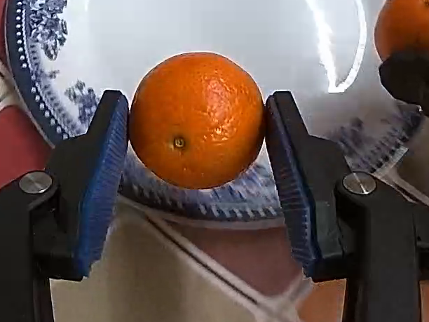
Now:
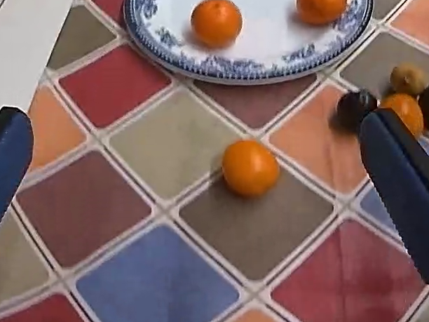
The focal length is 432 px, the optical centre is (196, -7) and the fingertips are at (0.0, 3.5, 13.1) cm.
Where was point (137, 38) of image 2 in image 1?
[32, 102]
